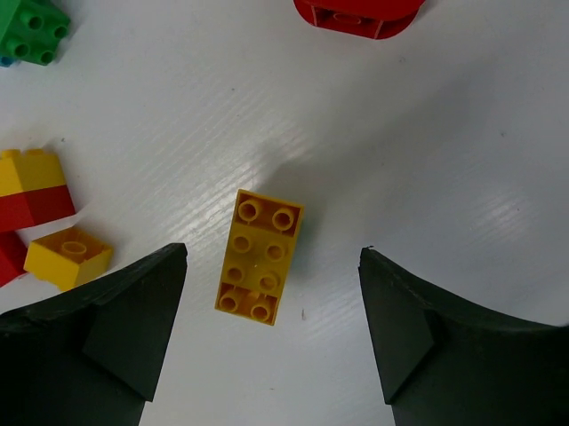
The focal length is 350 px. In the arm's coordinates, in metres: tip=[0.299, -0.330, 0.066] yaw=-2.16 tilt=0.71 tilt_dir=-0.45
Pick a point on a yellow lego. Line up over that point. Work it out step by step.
Yellow lego: pixel (265, 225)
Spot straight below the gripper: (273, 249)
Gap right in the image ≈ -0.004 m
Gap up in the image ≈ 0.010 m
Image right, in the arm's axes = (cos(yaw), sin(yaw)) = (cos(-2.16), sin(-2.16)) = (-0.556, -0.831)
Image up, in the arm's axes = (-sin(yaw), cos(yaw)) = (0.831, -0.556)
Move = gap right × image right + gap up × image up = -0.004 × (-0.556, -0.831) + 0.010 × (0.831, -0.556) = (0.011, -0.002) m
Target = tip + move = (0.299, -0.330) + (0.011, -0.002) = (0.310, -0.332) m
Distance to move = √(0.011² + (-0.002)²) = 0.011 m
Lined up before the move (within 0.02 m)? 0.011 < 0.02, so yes
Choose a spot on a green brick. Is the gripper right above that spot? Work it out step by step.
Green brick: pixel (34, 26)
Spot straight below the gripper: (273, 249)
Gap right in the image ≈ -0.127 m
Gap up in the image ≈ 0.107 m
Image right, in the arm's axes = (cos(yaw), sin(yaw)) = (cos(-2.16), sin(-2.16)) = (-0.556, -0.831)
Image up, in the arm's axes = (-sin(yaw), cos(yaw)) = (0.831, -0.556)
Move = gap right × image right + gap up × image up = -0.127 × (-0.556, -0.831) + 0.107 × (0.831, -0.556) = (0.160, 0.046) m
Target = tip + move = (0.299, -0.330) + (0.160, 0.046) = (0.459, -0.284) m
Distance to move = √(0.160² + 0.046²) = 0.166 m
Lined up (within 0.02 m)? 0.166 ≥ 0.02, so no
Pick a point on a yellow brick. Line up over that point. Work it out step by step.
Yellow brick: pixel (32, 170)
Spot straight below the gripper: (273, 249)
Gap right in the image ≈ -0.140 m
Gap up in the image ≈ 0.033 m
Image right, in the arm's axes = (cos(yaw), sin(yaw)) = (cos(-2.16), sin(-2.16)) = (-0.556, -0.831)
Image up, in the arm's axes = (-sin(yaw), cos(yaw)) = (0.831, -0.556)
Move = gap right × image right + gap up × image up = -0.140 × (-0.556, -0.831) + 0.033 × (0.831, -0.556) = (0.105, 0.098) m
Target = tip + move = (0.299, -0.330) + (0.105, 0.098) = (0.404, -0.232) m
Distance to move = √(0.105² + 0.098²) = 0.144 m
Lined up before the move (within 0.02 m)? 0.144 ≥ 0.02, so no
